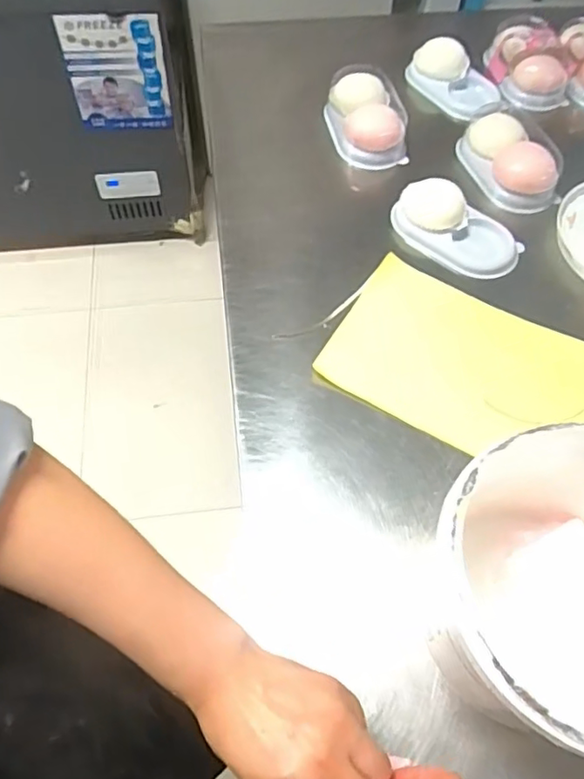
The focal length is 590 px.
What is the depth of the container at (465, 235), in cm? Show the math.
Edge pixels: (404, 187), (506, 275)
Actual size ≈ 14.4 cm
Size in pixels = √((506 - 404)² + (275 - 187)²) = 135 px
Depth = focal length · actual size / size in pixels = 590 · 14.4 / 135 = 62.9 cm
